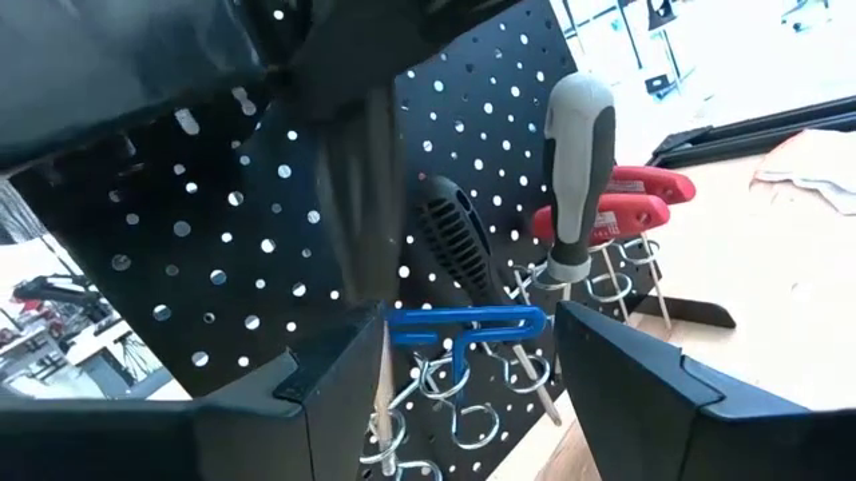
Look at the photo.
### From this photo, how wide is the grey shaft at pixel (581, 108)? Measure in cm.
Approx. 2.7 cm.

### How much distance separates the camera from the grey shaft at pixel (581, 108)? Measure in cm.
Approx. 17.3 cm.

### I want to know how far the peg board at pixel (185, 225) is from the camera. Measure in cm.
Approx. 16.5 cm.

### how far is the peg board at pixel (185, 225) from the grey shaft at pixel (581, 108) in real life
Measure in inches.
Approx. 6.4 in.

